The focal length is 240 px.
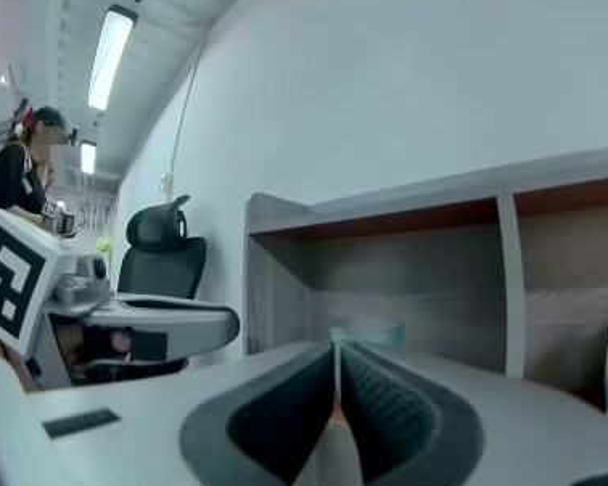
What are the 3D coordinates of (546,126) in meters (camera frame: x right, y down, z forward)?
(0.284, -0.135, 0.186)

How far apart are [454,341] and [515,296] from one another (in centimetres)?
16.5

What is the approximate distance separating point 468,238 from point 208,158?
0.841 m

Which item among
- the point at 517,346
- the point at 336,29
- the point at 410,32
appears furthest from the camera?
the point at 336,29

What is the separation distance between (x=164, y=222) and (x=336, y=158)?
562 mm

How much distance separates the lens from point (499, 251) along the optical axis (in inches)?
9.04

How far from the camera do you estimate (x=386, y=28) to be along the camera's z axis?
0.348 metres

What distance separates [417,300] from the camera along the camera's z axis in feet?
0.968

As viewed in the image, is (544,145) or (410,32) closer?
(544,145)

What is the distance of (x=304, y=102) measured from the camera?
0.486 m

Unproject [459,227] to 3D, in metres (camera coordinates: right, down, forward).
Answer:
(0.191, -0.017, 0.264)

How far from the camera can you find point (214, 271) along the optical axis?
688mm

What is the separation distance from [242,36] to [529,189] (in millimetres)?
1186

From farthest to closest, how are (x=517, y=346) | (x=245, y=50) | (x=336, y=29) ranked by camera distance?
(x=245, y=50) > (x=336, y=29) > (x=517, y=346)

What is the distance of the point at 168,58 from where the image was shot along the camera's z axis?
5.287ft

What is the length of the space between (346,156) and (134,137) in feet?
11.825

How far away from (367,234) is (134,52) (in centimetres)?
246.4

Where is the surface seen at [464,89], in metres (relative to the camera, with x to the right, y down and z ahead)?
(0.221, -0.214, 0.257)

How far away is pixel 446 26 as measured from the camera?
26.8 cm

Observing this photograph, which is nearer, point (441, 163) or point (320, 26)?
point (441, 163)

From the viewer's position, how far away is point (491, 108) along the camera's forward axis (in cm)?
23.3

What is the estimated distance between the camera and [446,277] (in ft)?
0.890

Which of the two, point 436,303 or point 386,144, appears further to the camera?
point 386,144
